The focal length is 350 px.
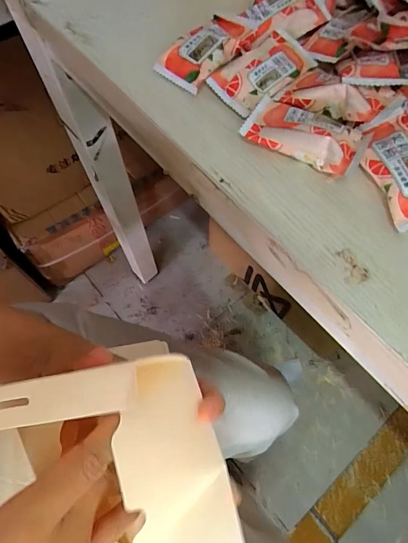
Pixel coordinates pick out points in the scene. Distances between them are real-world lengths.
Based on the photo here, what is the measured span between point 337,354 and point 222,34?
0.840 meters

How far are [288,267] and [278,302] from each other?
27.51 inches

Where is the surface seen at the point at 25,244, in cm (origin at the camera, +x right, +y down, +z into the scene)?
(-35.7, -5.4, 70.5)

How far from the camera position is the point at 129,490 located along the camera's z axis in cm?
18.6

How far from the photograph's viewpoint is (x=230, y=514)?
0.206m

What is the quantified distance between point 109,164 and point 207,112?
1.076ft

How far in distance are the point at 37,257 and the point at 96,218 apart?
0.158m

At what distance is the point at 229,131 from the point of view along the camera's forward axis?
0.229 m

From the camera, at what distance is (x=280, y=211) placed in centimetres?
21.0

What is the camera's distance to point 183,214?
3.438ft

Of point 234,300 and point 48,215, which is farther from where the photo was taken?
point 234,300

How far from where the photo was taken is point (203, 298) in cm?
93.8

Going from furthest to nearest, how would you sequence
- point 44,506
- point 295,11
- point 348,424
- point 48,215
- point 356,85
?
point 348,424
point 48,215
point 295,11
point 356,85
point 44,506

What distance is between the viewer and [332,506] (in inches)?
30.08

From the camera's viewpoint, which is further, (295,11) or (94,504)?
(295,11)

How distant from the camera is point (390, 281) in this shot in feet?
0.634

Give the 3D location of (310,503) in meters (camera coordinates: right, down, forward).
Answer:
(0.232, 0.508, 0.772)

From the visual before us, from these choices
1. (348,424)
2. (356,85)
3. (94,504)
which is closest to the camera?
(94,504)

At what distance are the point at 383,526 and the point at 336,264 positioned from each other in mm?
831

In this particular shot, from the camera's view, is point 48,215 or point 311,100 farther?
point 48,215

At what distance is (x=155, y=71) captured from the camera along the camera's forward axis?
250 mm

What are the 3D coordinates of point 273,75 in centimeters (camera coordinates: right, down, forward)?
(4.7, -13.3, 23.9)

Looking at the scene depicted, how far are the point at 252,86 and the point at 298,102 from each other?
0.033 meters
